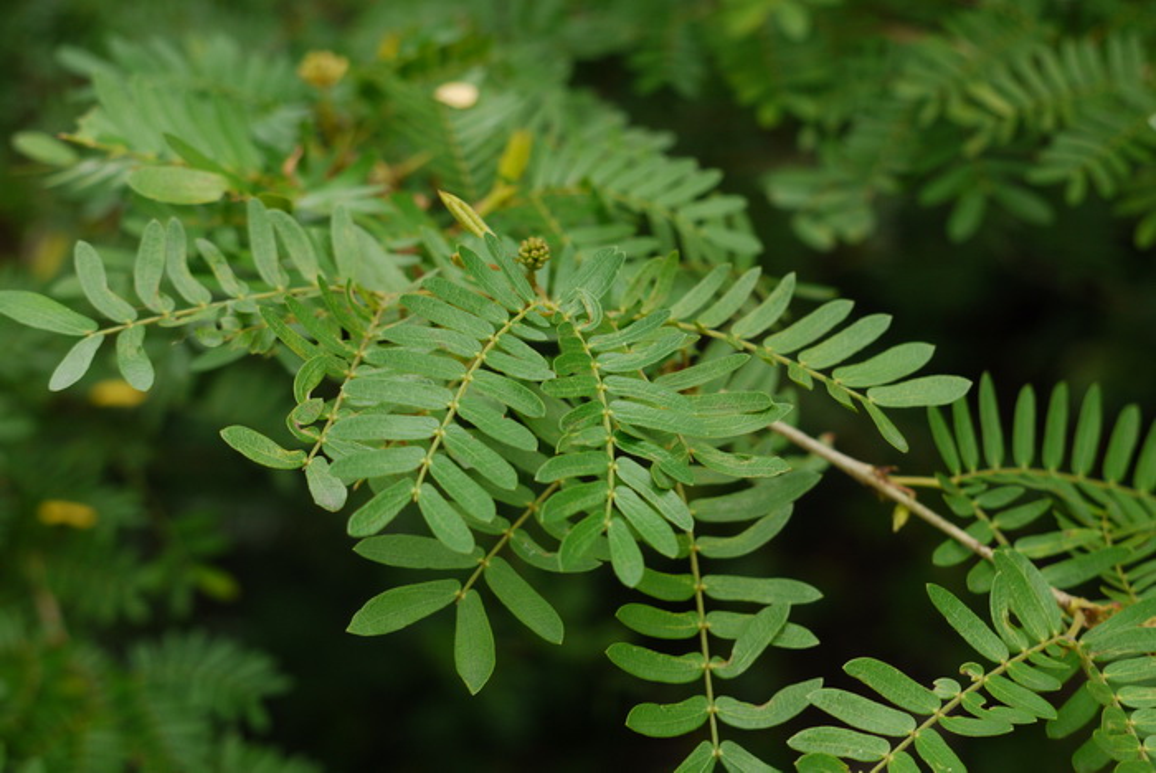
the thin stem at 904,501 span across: 2 mm
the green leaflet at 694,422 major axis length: 20 mm
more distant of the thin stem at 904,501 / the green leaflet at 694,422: the thin stem
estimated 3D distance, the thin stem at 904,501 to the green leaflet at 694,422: 44 mm
